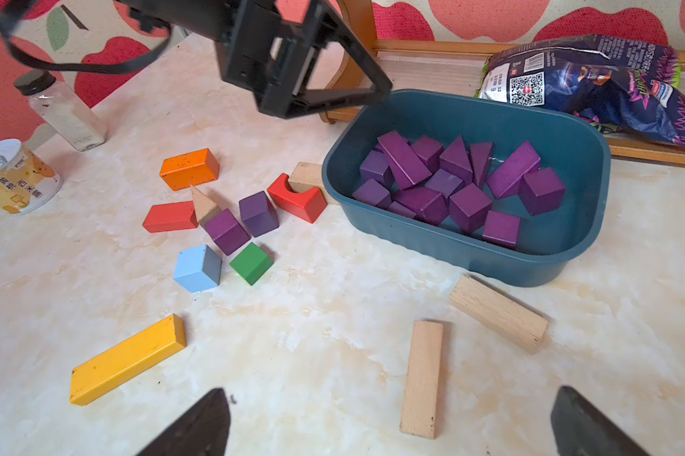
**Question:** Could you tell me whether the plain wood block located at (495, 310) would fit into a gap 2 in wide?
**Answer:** Yes.

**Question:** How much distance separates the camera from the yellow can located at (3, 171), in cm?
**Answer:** Approximately 41.9 cm.

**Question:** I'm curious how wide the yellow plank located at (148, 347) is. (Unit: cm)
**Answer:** Approximately 3.3 cm.

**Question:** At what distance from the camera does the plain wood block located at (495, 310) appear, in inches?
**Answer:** Approximately 10.8 in.

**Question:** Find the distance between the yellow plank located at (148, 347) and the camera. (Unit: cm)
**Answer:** Approximately 29.7 cm.

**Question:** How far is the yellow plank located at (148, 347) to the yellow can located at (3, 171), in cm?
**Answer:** Approximately 33.7 cm.

